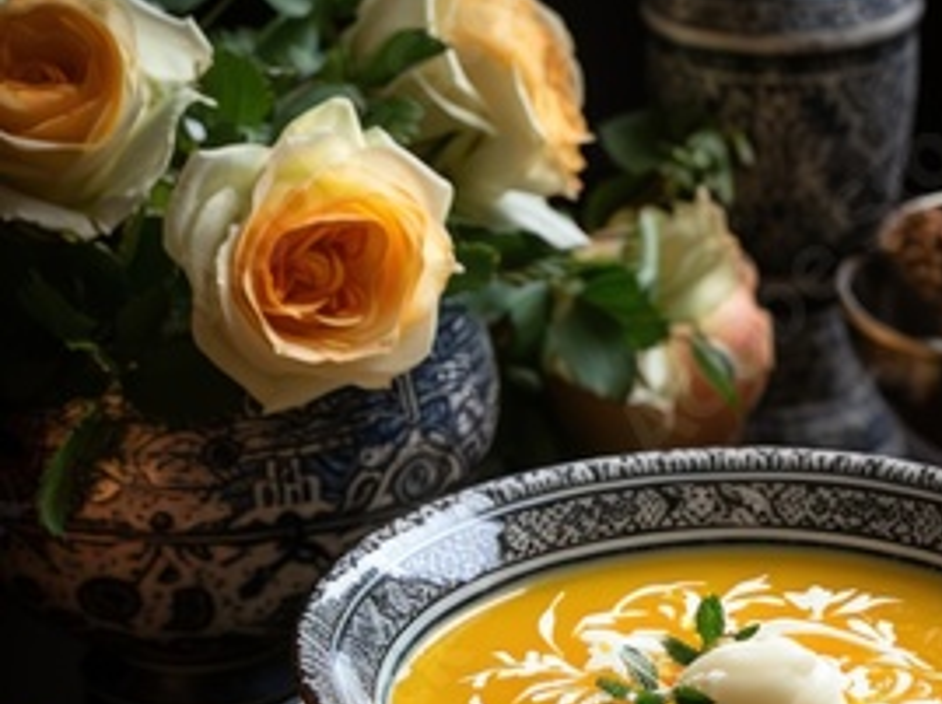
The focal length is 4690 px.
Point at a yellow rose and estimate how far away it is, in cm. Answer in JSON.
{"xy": [313, 257], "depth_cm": 113.3}
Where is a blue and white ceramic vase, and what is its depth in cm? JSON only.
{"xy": [789, 43], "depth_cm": 135.6}
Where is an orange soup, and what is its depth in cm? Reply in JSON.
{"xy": [831, 702], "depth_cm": 103.3}
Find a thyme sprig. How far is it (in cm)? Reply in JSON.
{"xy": [649, 681], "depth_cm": 105.0}
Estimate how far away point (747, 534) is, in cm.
113.0
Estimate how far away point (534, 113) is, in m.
1.208
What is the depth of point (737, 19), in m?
1.361
